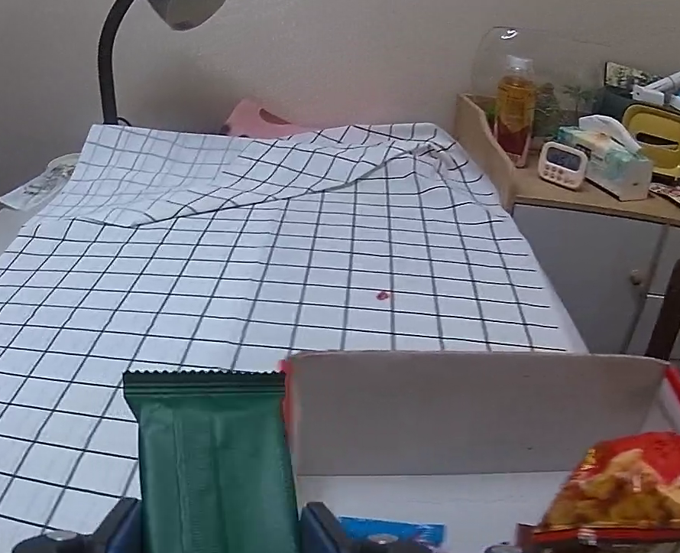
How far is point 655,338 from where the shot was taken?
82.8cm

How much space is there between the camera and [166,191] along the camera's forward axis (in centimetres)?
83.0

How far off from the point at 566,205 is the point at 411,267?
13.09 inches

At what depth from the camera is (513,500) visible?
1.256 ft

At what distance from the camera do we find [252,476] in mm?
141

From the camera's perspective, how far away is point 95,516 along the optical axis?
345 millimetres

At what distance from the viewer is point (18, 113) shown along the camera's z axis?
40.98 inches

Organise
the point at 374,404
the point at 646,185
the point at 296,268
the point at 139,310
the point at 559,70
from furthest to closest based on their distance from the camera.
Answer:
the point at 559,70 → the point at 646,185 → the point at 296,268 → the point at 139,310 → the point at 374,404

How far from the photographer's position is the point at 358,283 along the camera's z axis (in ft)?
2.08

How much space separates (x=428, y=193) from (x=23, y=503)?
0.68m

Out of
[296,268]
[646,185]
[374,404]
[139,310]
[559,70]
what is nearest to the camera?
[374,404]

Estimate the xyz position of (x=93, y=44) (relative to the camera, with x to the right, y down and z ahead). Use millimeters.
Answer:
(-455, -479, 990)

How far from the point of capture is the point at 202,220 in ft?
2.48

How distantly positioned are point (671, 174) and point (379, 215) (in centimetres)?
64.4

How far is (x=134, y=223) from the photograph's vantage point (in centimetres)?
73.7

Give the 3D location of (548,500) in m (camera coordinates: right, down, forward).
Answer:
(0.163, 0.157, 0.384)

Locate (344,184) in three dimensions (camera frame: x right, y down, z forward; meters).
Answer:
(0.010, -0.140, 0.864)

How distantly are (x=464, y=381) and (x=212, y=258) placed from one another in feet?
1.30

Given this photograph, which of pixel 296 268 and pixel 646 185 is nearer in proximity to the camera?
pixel 296 268

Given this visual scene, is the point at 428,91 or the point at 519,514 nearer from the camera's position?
the point at 519,514

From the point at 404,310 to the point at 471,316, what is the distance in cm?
7.2

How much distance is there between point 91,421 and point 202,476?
0.34 meters
